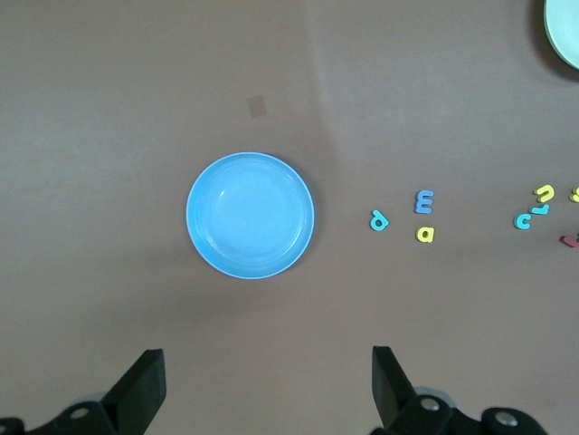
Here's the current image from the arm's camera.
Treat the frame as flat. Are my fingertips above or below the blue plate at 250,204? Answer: Below.
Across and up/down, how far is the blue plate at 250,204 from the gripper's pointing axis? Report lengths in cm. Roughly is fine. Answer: Left: 6 centimeters / up: 5 centimeters.
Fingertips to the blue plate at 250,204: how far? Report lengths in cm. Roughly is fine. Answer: 41 centimeters.
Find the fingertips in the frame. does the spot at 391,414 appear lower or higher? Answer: Lower.
